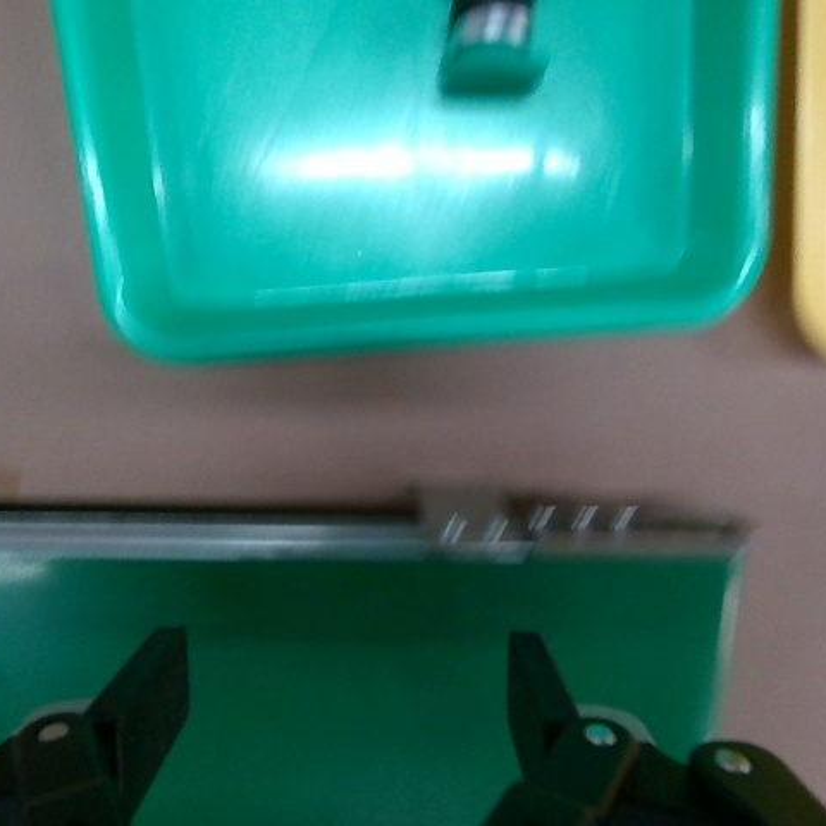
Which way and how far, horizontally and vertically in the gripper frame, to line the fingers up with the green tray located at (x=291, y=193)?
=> 30 mm left, 136 mm up.
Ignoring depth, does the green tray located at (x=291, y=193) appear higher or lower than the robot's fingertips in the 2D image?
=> Higher.
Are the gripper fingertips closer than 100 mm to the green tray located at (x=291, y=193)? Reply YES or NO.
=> NO.
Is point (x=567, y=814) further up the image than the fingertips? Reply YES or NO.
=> NO.
